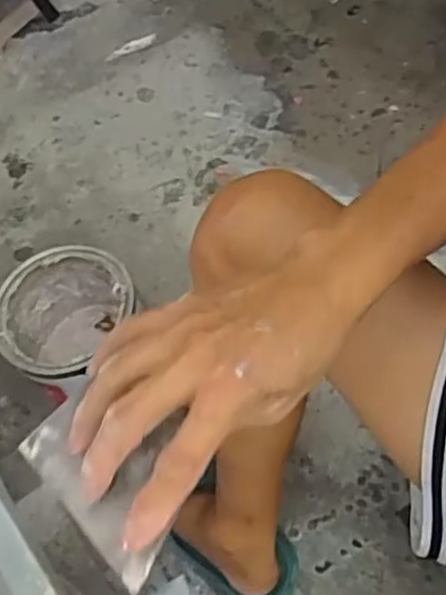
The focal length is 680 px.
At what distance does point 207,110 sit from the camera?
3.715 ft

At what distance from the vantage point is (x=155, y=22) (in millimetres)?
1264

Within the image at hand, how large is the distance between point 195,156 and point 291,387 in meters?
0.814

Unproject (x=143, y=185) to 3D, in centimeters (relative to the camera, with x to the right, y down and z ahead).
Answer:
(-12.7, -18.1, 108.0)

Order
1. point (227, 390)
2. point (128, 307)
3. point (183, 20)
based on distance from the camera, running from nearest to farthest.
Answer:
1. point (227, 390)
2. point (128, 307)
3. point (183, 20)

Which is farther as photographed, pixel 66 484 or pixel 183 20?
pixel 183 20

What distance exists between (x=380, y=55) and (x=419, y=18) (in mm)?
120

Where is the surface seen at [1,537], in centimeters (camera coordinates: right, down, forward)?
(-17.5, 18.8, 55.7)

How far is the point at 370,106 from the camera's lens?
1.111m

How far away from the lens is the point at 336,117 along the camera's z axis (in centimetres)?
110.8

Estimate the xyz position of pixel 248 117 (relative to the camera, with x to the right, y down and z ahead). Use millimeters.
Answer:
(43, -305, 1123)

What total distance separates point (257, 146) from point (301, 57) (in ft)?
0.703

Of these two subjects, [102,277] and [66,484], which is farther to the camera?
[102,277]

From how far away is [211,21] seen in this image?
48.93 inches

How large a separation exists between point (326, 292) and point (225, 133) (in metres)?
0.825

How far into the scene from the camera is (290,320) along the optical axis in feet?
1.077

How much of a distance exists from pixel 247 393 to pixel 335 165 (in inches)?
32.64

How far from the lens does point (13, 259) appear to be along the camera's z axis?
3.445ft

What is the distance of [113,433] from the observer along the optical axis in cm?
32.1

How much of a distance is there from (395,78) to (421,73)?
45 mm

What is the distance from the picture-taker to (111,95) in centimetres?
117.6

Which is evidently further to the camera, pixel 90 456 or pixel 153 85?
pixel 153 85

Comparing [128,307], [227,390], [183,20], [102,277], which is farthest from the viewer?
[183,20]
